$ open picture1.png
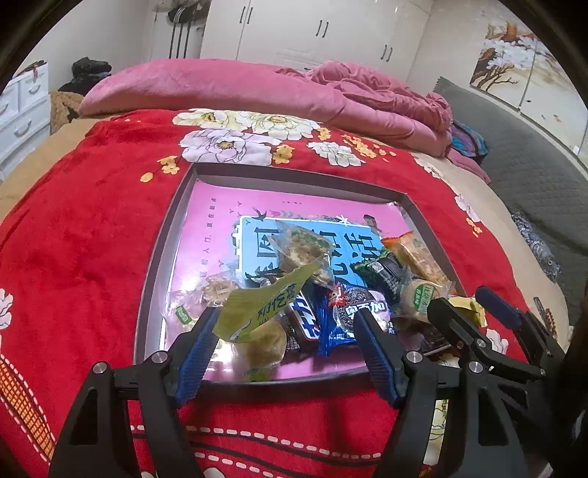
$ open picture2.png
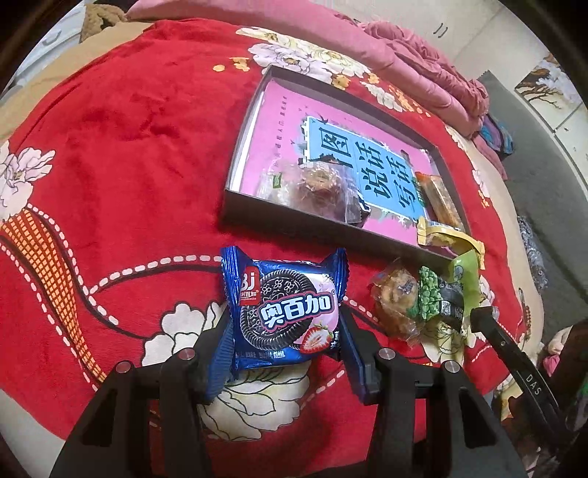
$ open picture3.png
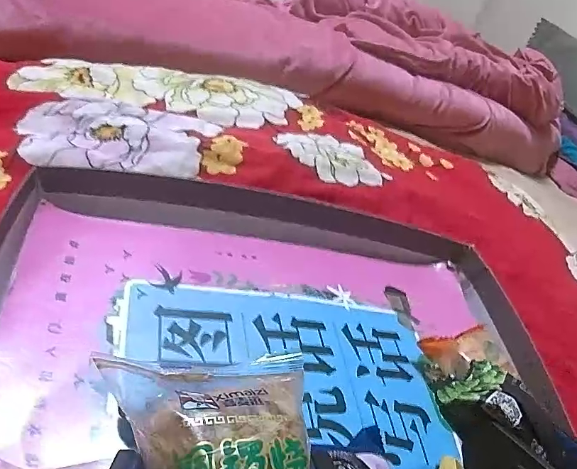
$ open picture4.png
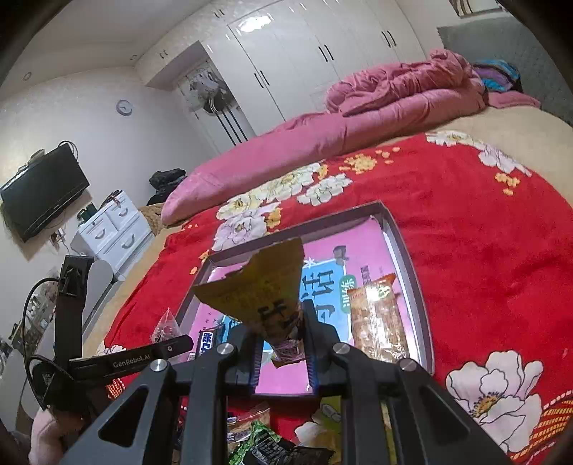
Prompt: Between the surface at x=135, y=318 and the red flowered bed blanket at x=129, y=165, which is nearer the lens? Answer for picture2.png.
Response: The nearer to the camera, of the red flowered bed blanket at x=129, y=165 and the surface at x=135, y=318, is the surface at x=135, y=318.

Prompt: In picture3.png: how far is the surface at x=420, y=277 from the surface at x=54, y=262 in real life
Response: The real-world distance between the surface at x=54, y=262 and the surface at x=420, y=277 is approximately 0.233 m.

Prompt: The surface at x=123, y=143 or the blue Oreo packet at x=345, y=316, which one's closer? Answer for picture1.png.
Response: Looking at the blue Oreo packet at x=345, y=316 and the surface at x=123, y=143, the camera sits closer to the blue Oreo packet at x=345, y=316.

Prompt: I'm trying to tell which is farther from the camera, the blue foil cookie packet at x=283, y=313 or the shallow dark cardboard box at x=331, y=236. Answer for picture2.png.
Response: Looking at the blue foil cookie packet at x=283, y=313 and the shallow dark cardboard box at x=331, y=236, the one further back is the shallow dark cardboard box.

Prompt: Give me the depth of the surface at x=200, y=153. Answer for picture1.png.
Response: The distance between the lens and the surface at x=200, y=153 is 0.286 m.

